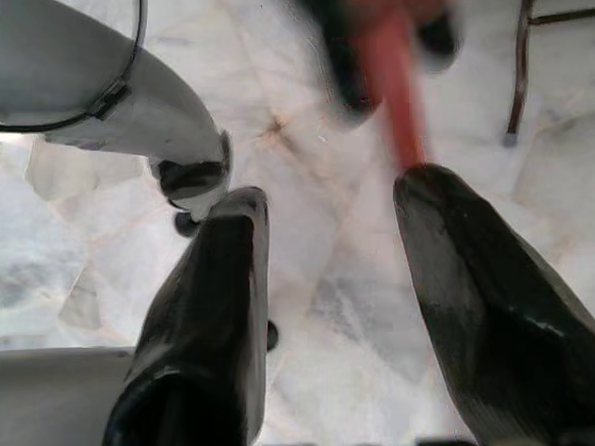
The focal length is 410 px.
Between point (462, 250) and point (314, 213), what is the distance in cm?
78.0

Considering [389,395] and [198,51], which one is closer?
[389,395]

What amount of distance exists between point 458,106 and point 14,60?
0.849 metres

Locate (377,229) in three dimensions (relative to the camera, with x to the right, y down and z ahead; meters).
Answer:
(0.159, 0.011, 0.825)

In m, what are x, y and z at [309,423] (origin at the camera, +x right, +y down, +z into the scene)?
(0.022, 0.358, 0.750)

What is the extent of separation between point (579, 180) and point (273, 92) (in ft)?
2.211

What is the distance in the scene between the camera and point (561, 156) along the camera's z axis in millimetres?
855

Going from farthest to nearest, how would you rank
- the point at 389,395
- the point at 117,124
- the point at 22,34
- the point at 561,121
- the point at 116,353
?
the point at 561,121 → the point at 389,395 → the point at 117,124 → the point at 116,353 → the point at 22,34

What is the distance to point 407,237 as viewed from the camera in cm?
9.6

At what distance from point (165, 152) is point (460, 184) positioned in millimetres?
338

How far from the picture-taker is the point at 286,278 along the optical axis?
820 millimetres

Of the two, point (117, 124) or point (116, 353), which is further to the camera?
point (117, 124)

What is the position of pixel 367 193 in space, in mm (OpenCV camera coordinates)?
(144, -61, 846)

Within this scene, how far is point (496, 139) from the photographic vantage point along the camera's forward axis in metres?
0.868

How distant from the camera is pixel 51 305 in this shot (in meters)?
0.856

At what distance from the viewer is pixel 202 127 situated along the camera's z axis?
1.300ft

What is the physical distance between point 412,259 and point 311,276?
728 millimetres

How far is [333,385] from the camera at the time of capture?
0.761 meters

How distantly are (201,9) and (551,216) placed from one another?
3.073 feet

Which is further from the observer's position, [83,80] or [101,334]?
[101,334]

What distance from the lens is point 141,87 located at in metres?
0.296

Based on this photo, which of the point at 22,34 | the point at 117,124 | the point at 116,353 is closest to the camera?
the point at 22,34

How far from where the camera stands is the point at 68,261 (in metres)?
0.873
